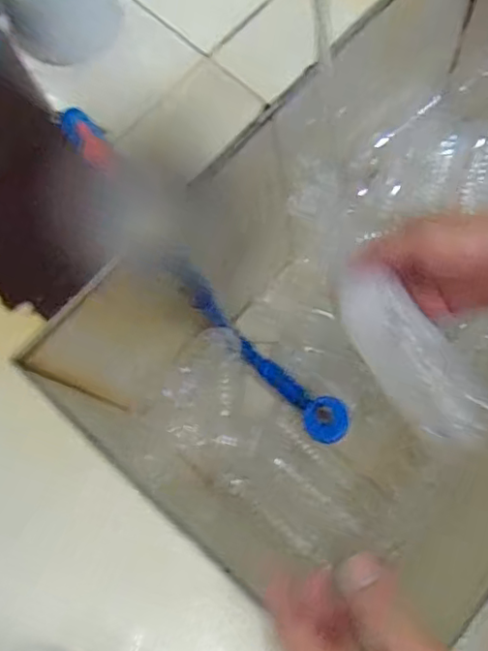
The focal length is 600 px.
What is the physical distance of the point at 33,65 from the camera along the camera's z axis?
0.58 metres

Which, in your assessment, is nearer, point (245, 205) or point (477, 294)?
point (477, 294)

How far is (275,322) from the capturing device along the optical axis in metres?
0.87

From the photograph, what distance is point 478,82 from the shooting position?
74.9 centimetres

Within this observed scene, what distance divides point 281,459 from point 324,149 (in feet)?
1.39

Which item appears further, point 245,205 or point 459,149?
point 245,205

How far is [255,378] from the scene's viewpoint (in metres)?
0.86

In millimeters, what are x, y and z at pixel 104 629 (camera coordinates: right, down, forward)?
(-98, 216, 446)

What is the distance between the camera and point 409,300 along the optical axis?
425mm

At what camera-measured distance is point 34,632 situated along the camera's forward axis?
1.475ft

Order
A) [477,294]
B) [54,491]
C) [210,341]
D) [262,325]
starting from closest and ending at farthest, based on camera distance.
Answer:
[477,294] < [54,491] < [210,341] < [262,325]

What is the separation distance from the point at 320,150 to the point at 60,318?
0.47 metres

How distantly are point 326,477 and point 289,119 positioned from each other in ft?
1.55

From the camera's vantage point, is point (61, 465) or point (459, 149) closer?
point (61, 465)

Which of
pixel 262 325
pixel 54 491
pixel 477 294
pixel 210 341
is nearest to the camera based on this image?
pixel 477 294

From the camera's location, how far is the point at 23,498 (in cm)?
49.6

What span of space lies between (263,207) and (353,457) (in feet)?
1.34

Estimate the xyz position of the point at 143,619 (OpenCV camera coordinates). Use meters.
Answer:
(-0.070, 0.211, 0.445)

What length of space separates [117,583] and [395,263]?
31.2 centimetres

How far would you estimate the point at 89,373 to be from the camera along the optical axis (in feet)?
2.14

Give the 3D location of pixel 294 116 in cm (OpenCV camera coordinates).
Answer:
(6.9, -27.8, 79.1)

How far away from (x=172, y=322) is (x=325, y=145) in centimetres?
32.3

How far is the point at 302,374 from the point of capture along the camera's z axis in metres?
0.83
